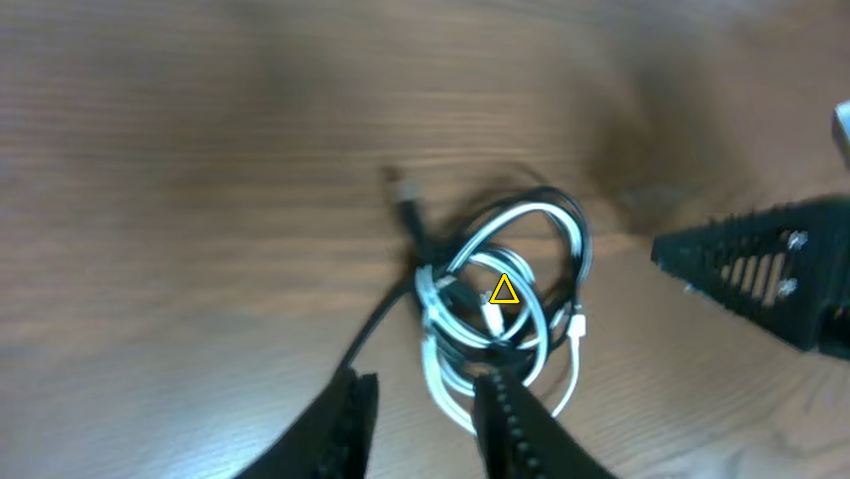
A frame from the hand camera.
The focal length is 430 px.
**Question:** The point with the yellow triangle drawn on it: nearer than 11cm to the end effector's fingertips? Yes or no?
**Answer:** No.

